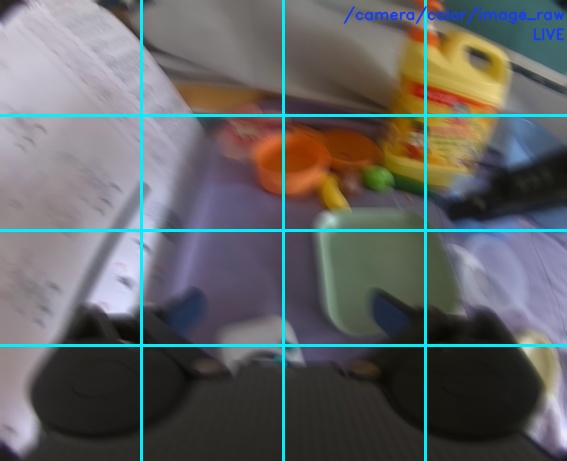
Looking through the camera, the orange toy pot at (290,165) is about 34.5 centimetres away.
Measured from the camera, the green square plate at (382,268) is 25.4 centimetres away.
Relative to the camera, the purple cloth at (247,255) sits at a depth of 26.4 centimetres.
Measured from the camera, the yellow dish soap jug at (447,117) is 25.4 centimetres away.
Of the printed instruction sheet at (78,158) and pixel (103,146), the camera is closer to the printed instruction sheet at (78,158).
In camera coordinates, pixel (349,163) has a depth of 33.3 centimetres.
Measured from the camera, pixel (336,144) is 37.2 centimetres away.
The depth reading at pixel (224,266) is 25.5 centimetres.
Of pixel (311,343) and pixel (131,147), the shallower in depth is pixel (311,343).
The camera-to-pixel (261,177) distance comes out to 31.2 centimetres.
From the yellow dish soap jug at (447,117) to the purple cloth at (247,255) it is 28.4 centimetres.
